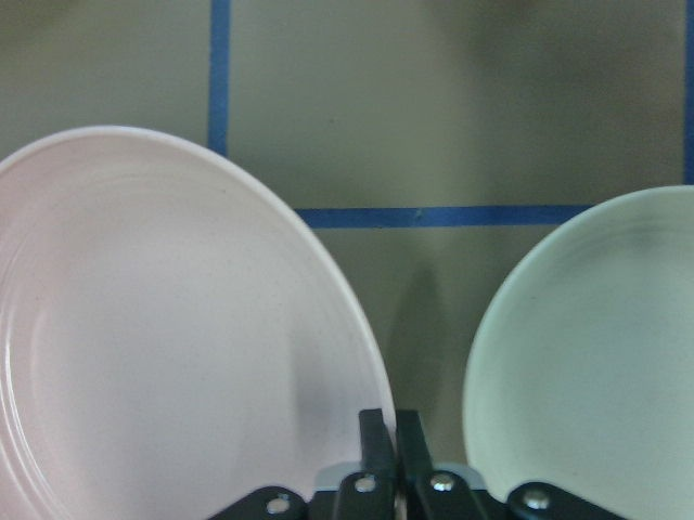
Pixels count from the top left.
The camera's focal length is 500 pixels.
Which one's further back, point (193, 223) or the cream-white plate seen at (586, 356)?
cream-white plate seen at (586, 356)

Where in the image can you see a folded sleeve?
can't see any folded sleeve

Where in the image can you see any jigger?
no jigger in view

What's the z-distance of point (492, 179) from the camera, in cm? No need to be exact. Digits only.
24

